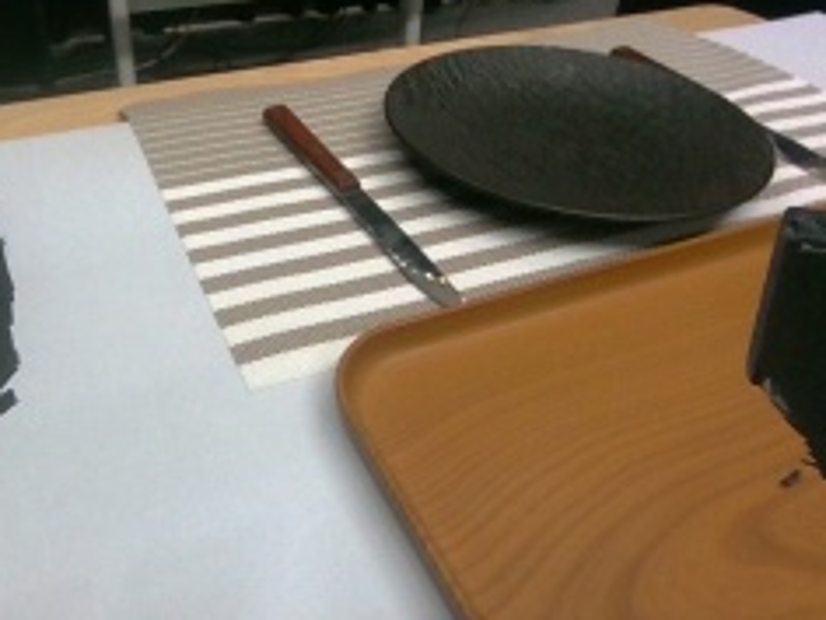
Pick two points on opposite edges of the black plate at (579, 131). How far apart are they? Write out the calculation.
Real size ≈ 20.7 cm
Edge pixels: (393, 134), (768, 134)
Size in the image = 768 - 393 = 375 px
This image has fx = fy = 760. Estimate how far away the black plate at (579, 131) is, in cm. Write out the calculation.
Depth = focal length · real size / size in the image = 760 · 20.7 / 375 = 42.0 cm
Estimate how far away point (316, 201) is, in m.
0.391
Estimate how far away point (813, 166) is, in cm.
42.9
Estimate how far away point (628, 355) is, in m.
0.294
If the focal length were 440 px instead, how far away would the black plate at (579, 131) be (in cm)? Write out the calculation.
Depth = focal length · real size / size in the image = 440 · 20.7 / 375 = 24.3 cm
